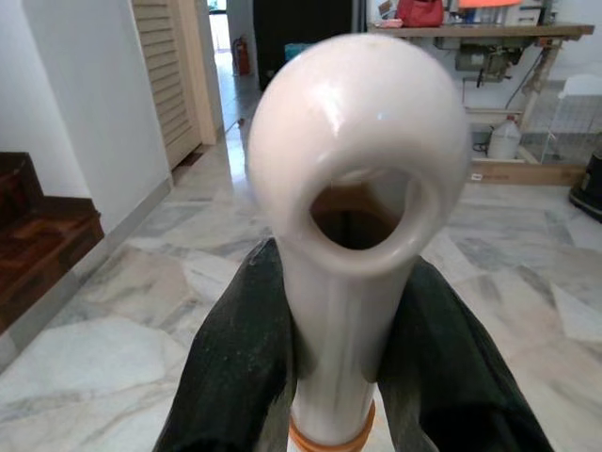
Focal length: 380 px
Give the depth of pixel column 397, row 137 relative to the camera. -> roughly 0.071 m
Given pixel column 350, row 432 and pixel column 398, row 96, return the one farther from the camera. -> pixel column 350, row 432
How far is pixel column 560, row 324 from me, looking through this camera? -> roughly 1.028 m
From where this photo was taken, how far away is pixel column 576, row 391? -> roughly 0.865 m
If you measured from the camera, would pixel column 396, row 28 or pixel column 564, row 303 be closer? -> pixel column 564, row 303
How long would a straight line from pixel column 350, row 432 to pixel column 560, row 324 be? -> roughly 1.171 m
